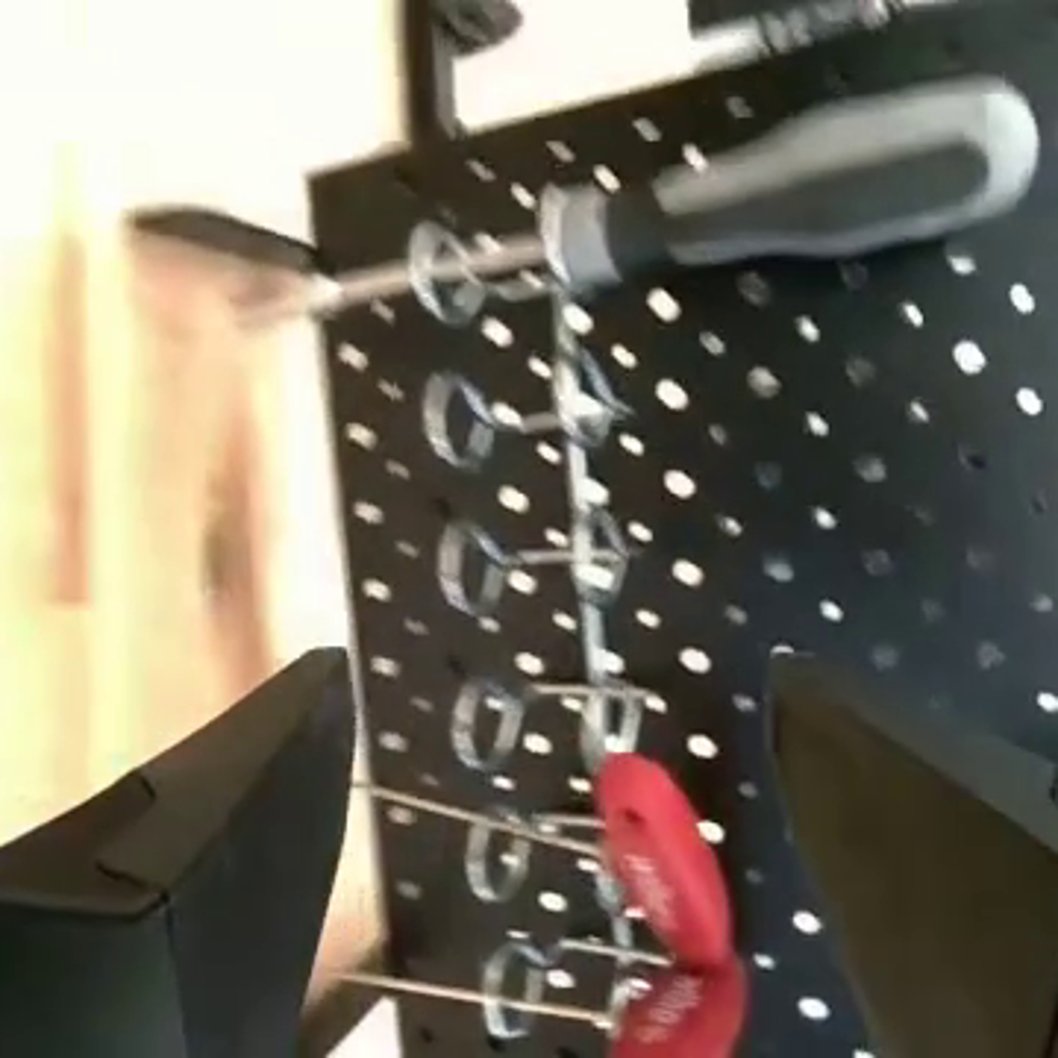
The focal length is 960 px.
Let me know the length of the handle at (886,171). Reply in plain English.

Measured end to end, the handle at (886,171) is approximately 10.8 cm.

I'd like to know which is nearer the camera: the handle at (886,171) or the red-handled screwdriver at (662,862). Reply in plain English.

Looking at the handle at (886,171) and the red-handled screwdriver at (662,862), what sits nearer the lens is the handle.

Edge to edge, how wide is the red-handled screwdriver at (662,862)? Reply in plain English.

The span of the red-handled screwdriver at (662,862) from edge to edge is 2.3 cm.

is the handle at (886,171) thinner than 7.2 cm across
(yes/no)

yes

